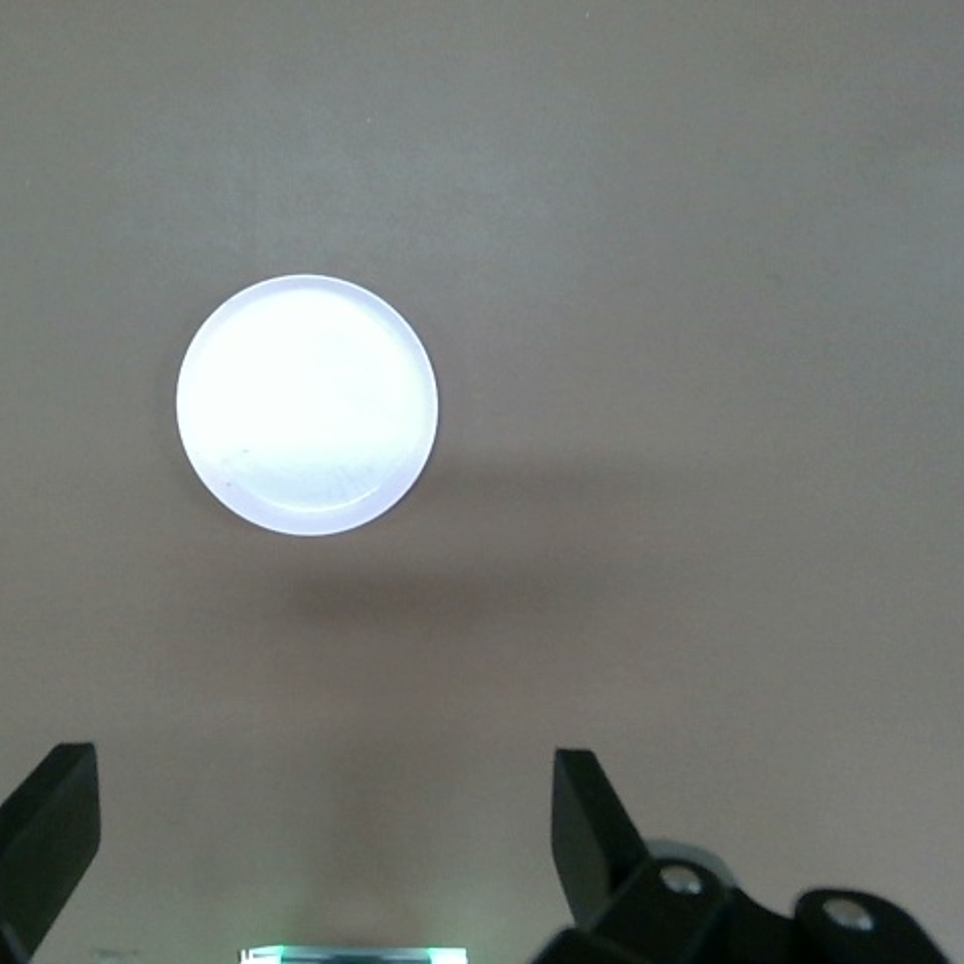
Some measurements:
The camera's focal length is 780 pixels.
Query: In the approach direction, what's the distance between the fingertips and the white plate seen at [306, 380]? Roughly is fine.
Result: 41 cm.
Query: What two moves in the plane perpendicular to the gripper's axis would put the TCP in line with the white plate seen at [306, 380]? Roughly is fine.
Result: Left: 4 cm, up: 9 cm.
